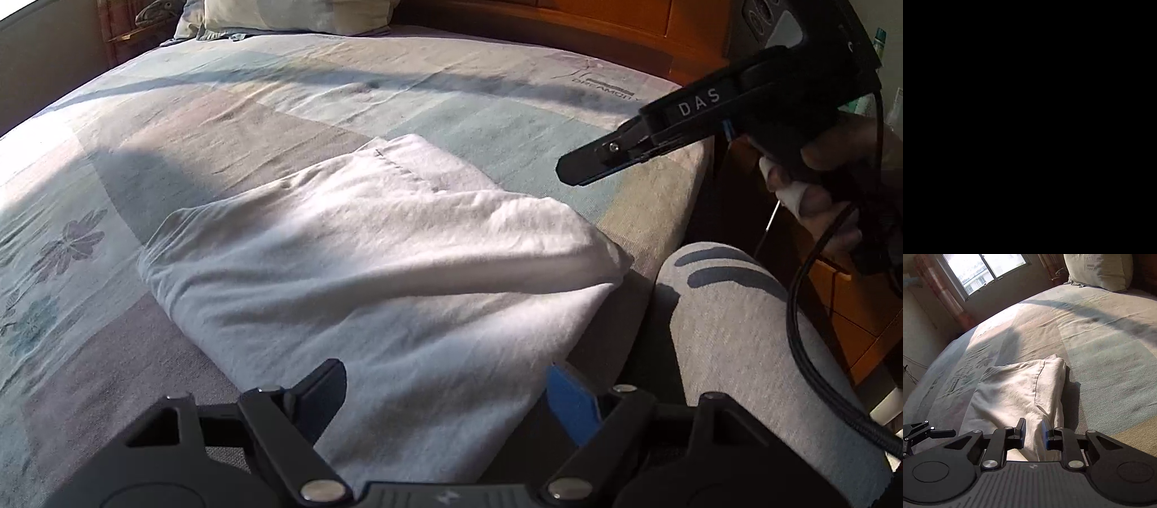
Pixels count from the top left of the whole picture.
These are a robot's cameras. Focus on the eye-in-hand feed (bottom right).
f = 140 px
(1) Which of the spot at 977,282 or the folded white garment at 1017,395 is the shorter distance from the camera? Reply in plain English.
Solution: Should be the folded white garment at 1017,395.
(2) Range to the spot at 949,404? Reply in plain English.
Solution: Roughly 465 millimetres.
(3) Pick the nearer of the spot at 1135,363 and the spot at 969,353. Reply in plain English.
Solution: The spot at 1135,363 is in front.
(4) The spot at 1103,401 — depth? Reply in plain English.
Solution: It's 213 millimetres away.
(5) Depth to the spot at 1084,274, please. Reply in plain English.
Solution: 670 millimetres from the camera.
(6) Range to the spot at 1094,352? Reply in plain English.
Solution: It's roughly 301 millimetres from the lens.
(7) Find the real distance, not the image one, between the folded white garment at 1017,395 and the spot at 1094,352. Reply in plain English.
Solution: I'd say 192 millimetres.
